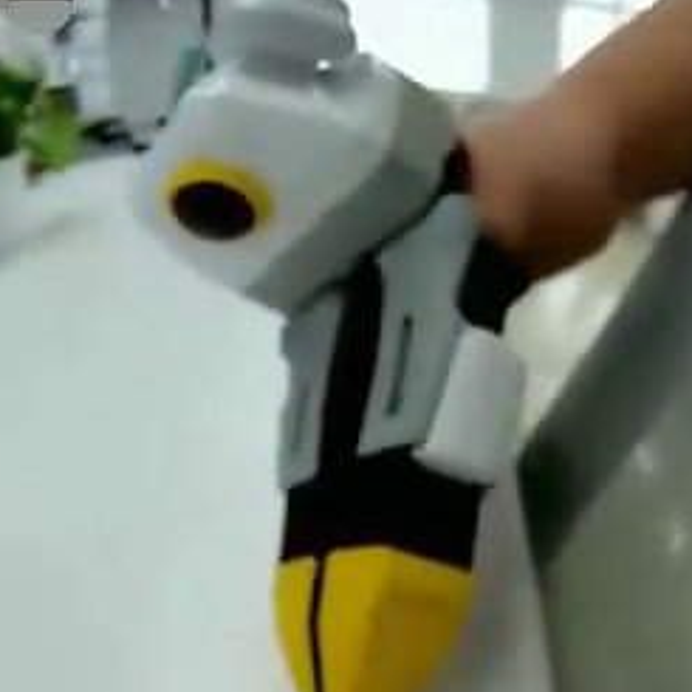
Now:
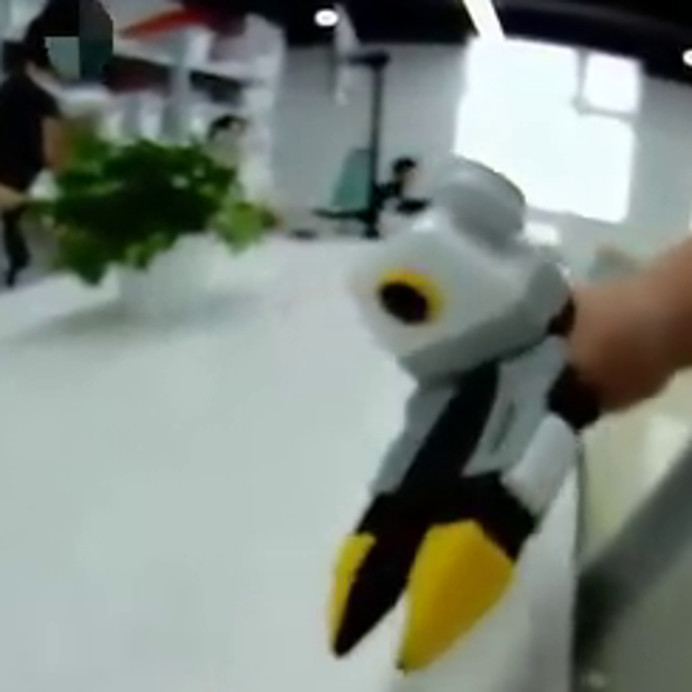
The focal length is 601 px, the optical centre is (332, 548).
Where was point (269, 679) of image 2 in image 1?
out of view
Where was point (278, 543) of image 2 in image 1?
[94, 492]
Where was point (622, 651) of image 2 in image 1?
[603, 550]
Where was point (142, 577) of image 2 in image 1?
out of view
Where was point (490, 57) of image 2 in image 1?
out of view
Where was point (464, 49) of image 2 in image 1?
out of view
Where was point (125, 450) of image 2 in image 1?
out of view
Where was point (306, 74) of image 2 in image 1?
out of view
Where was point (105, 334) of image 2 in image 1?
out of view
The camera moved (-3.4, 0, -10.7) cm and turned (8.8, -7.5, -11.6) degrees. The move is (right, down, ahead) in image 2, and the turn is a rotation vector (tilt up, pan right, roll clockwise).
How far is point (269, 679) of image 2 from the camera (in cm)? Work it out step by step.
Same point in image 1: out of view, so can't triangulate
Depth by eye ≈ 27.7 cm
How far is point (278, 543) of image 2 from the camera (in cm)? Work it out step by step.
Same point in image 1: (94, 492)
Lens distortion: too large to triangulate
Depth by eye ≈ 36.6 cm
